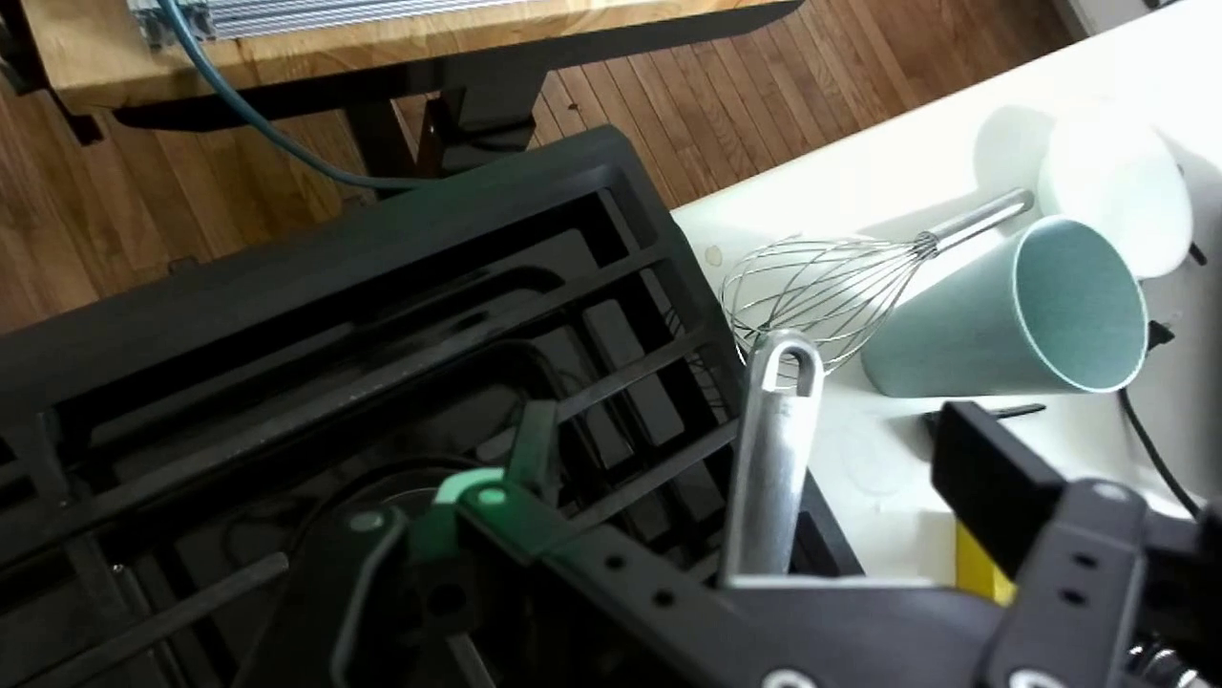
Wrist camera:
### At which pixel can you see the pale green cup, and how far away, in cm?
column 975, row 315, 34.4 centimeters

